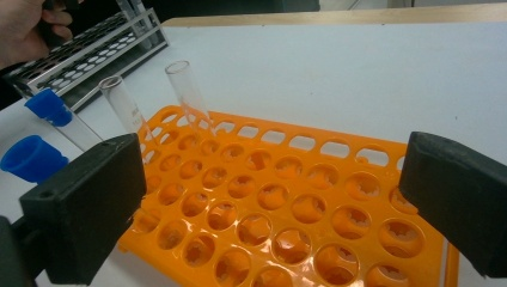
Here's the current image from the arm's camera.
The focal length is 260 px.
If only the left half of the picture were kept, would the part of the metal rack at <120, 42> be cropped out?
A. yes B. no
B
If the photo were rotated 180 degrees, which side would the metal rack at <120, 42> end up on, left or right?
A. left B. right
B
